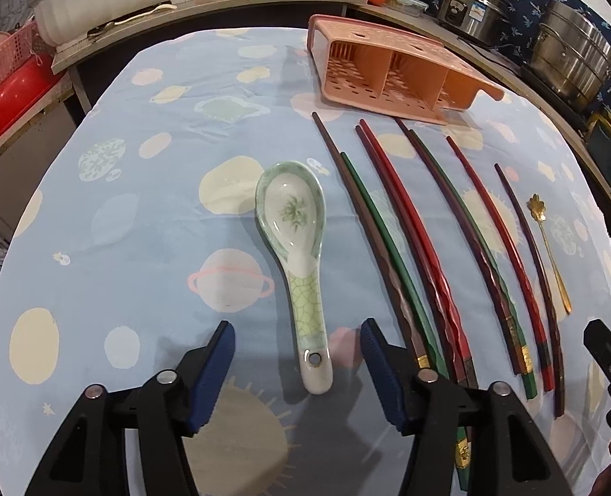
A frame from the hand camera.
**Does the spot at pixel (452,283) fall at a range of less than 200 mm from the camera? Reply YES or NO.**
YES

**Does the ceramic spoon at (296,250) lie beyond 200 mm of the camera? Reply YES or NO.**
NO

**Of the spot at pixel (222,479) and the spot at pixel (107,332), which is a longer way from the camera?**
the spot at pixel (107,332)

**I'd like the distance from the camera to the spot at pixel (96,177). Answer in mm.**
~150 mm

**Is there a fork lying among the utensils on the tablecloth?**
No, I don't see a fork on the tablecloth.

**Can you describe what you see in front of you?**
I see a table with a pale blue planet-patterned cloth, holding a ceramic spoon, several colourful chopsticks, a small gold spoon and an orange plastic holder, with my gripper fingers in the foreground.

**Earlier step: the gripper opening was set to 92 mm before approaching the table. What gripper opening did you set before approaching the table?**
I set the gripper opening to 92 mm.

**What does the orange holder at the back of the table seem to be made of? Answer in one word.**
Plastic

